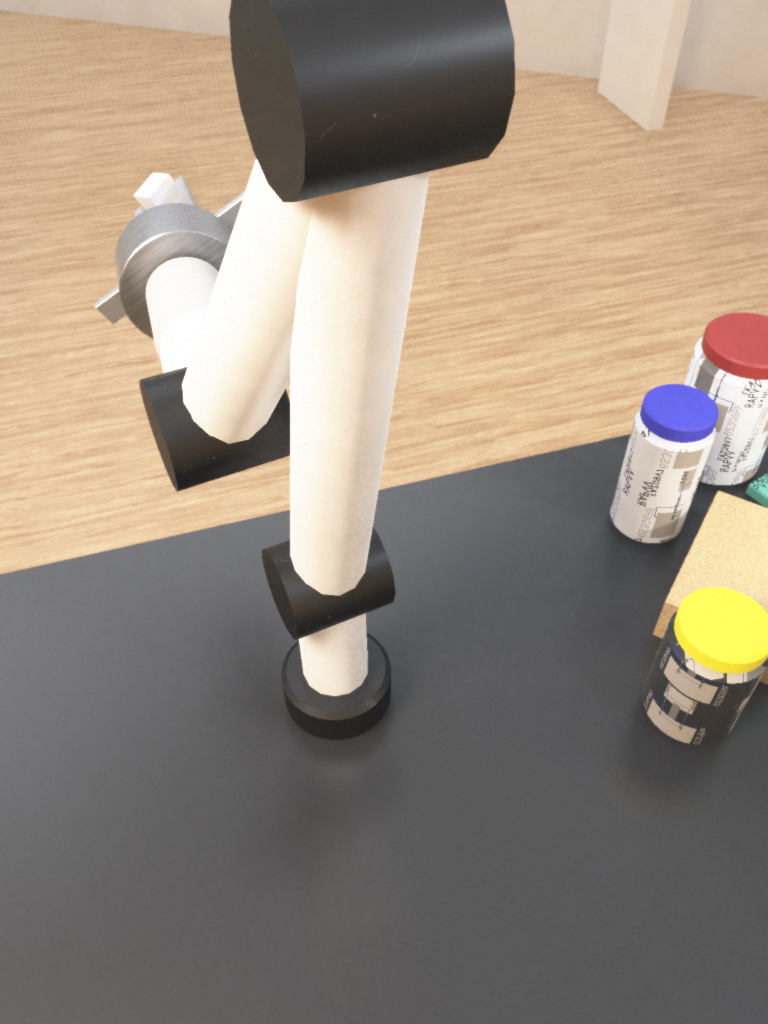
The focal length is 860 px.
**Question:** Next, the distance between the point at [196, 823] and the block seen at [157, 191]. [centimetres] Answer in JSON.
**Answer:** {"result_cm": 43.7}

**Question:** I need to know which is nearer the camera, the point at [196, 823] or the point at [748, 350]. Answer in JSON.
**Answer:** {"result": "point at [196, 823]"}

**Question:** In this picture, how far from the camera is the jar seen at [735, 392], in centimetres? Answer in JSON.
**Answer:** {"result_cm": 68.8}

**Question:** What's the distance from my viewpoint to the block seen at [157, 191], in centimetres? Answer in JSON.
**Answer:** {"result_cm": 61.1}

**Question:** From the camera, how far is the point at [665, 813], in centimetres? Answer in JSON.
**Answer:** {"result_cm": 56.0}

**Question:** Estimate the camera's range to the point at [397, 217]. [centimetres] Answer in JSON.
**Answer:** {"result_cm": 27.0}

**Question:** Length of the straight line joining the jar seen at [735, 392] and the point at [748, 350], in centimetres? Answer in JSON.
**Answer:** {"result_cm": 3.4}

